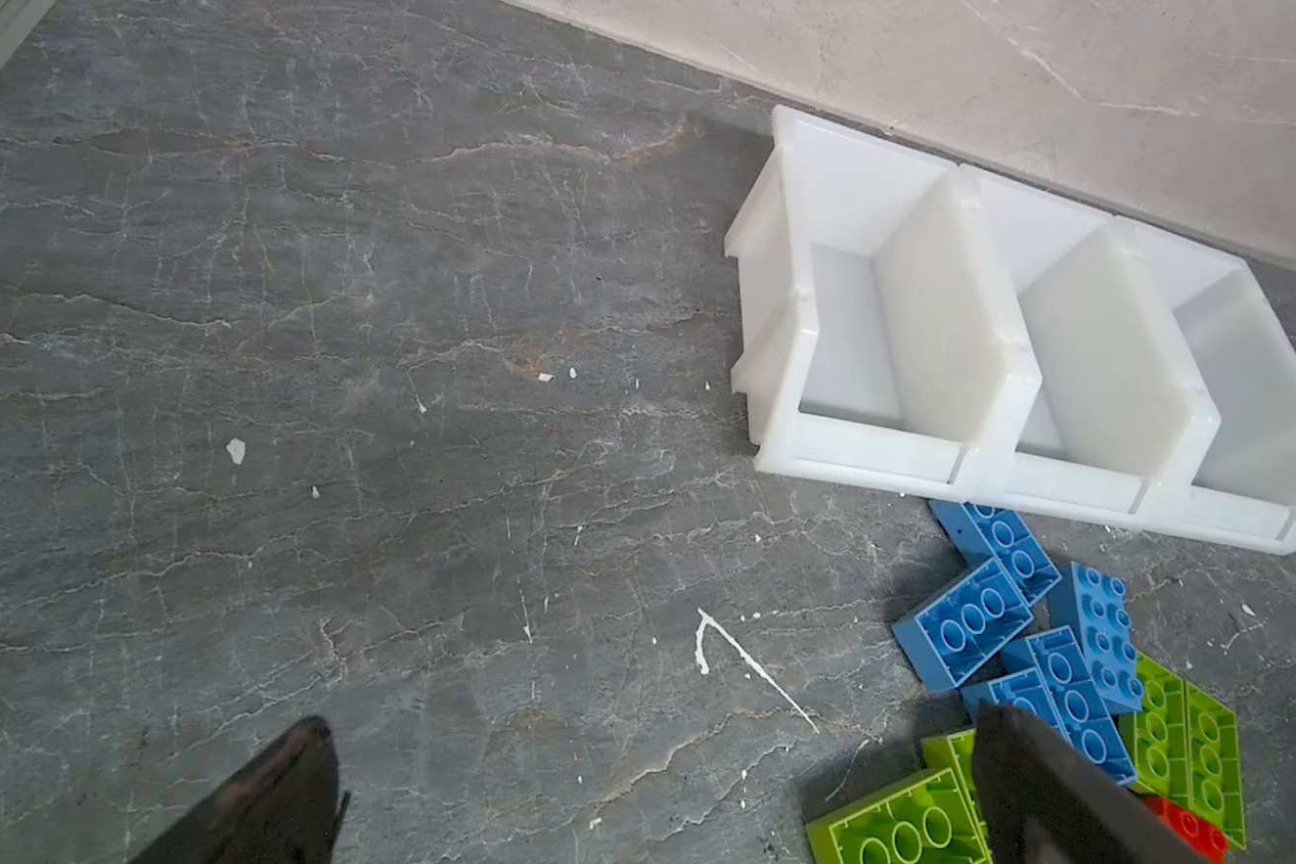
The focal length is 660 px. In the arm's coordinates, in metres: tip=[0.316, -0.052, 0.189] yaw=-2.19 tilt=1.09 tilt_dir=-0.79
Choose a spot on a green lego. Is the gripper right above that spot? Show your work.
Green lego: at (893, 844)
Where the gripper would land: (511, 823)
Offset right in the image: about 0.143 m
Offset up in the image: about -0.006 m
Image right, in the arm's axes = (cos(yaw), sin(yaw)) = (cos(-2.19), sin(-2.19)) = (-0.580, -0.814)
Image up, in the arm's axes = (-sin(yaw), cos(yaw)) = (0.814, -0.580)
Move = offset right * image right + offset up * image up = 0.143 * (-0.580, -0.814) + (-0.006) * (0.814, -0.580) = (-0.088, -0.113) m
New position = tip + move = (0.316, -0.052) + (-0.088, -0.113) = (0.228, -0.165) m
Length of the move = sqrt((-0.088)^2 + (-0.113)^2) = 0.143 m
Lined up (within 0.02 m)? 0.143 >= 0.02, so no
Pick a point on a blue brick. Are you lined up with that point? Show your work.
Blue brick: at (964, 624)
Where the gripper would land: (511, 823)
Offset right in the image: about 0.199 m
Offset up in the image: about 0.074 m
Image right, in the arm's axes = (cos(yaw), sin(yaw)) = (cos(-2.19), sin(-2.19)) = (-0.580, -0.814)
Image up, in the arm's axes = (-sin(yaw), cos(yaw)) = (0.814, -0.580)
Move = offset right * image right + offset up * image up = 0.199 * (-0.580, -0.814) + 0.074 * (0.814, -0.580) = (-0.055, -0.205) m
New position = tip + move = (0.316, -0.052) + (-0.055, -0.205) = (0.261, -0.257) m
Length of the move = sqrt((-0.055)^2 + (-0.205)^2) = 0.212 m
Lined up (within 0.02 m)? 0.212 >= 0.02, so no
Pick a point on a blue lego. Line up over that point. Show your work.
Blue lego: at (1089, 596)
Where the gripper would land: (511, 823)
Offset right in the image: about 0.287 m
Offset up in the image: about 0.095 m
Image right, in the arm's axes = (cos(yaw), sin(yaw)) = (cos(-2.19), sin(-2.19)) = (-0.580, -0.814)
Image up, in the arm's axes = (-sin(yaw), cos(yaw)) = (0.814, -0.580)
Move = offset right * image right + offset up * image up = 0.287 * (-0.580, -0.814) + 0.095 * (0.814, -0.580) = (-0.089, -0.289) m
New position = tip + move = (0.316, -0.052) + (-0.089, -0.289) = (0.227, -0.341) m
Length of the move = sqrt((-0.089)^2 + (-0.289)^2) = 0.302 m
Lined up before moving (within 0.02 m)? 0.302 >= 0.02, so no
